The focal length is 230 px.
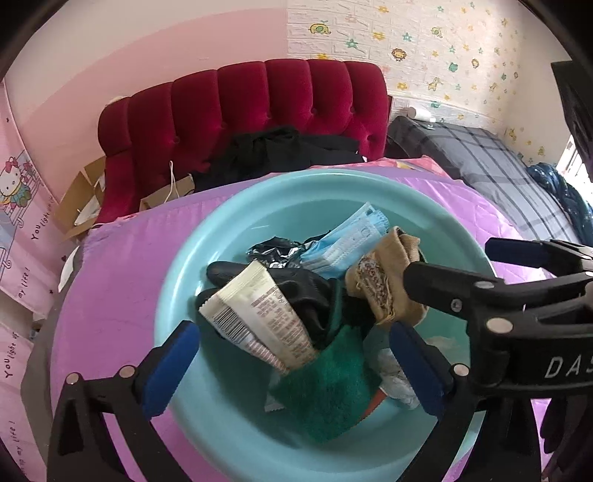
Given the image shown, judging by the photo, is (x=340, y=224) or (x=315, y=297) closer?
(x=315, y=297)

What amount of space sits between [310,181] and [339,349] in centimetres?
15.1

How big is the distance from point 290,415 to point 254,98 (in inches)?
35.71

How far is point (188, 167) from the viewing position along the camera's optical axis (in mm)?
760

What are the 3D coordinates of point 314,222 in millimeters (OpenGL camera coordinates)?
(22, 35, -228)

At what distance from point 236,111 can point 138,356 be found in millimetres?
827

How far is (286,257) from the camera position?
0.20 meters

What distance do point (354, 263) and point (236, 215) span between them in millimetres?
108

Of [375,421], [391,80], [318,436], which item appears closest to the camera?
[318,436]

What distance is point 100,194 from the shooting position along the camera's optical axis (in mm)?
628

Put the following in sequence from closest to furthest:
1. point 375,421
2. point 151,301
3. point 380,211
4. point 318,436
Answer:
point 318,436, point 375,421, point 380,211, point 151,301

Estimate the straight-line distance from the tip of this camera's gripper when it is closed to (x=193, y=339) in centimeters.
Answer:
5.8

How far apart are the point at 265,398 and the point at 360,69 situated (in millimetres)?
1107

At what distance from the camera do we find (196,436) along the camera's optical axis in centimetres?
8.8

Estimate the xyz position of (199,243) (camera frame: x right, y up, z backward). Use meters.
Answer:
(-0.071, 0.010, -0.165)

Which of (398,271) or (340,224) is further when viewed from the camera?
(340,224)

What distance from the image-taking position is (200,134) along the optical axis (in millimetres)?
714

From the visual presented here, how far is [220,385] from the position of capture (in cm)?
14.2

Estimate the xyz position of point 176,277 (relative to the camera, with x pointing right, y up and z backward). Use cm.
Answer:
(-8.1, -1.5, -14.6)

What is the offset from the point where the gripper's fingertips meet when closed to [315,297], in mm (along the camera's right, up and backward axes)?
(18, 4, -39)

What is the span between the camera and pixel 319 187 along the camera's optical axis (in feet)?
0.70

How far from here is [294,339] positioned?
14.1 centimetres

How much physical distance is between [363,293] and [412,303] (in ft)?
0.14

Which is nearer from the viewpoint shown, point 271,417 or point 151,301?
point 271,417

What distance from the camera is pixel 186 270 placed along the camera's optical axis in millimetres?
152

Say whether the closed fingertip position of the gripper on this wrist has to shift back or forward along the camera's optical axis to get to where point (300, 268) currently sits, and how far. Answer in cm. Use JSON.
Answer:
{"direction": "forward", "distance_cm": 5.9}

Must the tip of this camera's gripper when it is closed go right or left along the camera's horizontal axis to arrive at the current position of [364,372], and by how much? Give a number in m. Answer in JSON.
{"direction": "right", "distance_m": 0.053}
